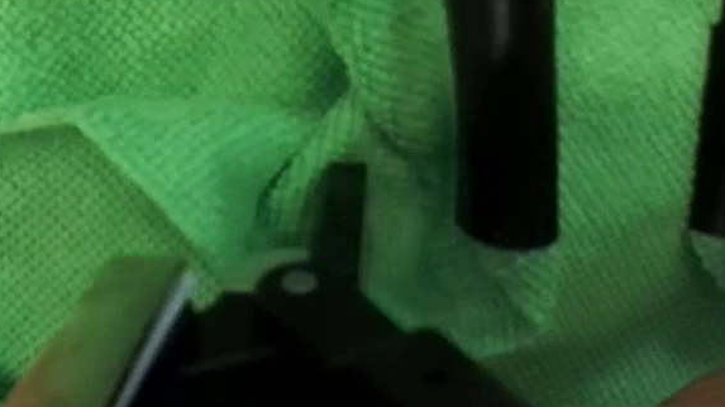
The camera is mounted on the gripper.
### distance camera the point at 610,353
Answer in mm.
Somewhere near 187mm.

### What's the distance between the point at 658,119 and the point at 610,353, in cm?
It comes to 4.9cm.

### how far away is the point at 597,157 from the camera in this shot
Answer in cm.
I'd estimate 17.3cm.

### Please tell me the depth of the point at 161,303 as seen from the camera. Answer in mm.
The camera is 113mm from the point at 161,303.

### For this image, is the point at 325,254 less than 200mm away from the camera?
yes

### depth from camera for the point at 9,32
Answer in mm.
The point at 9,32 sits about 167mm away.

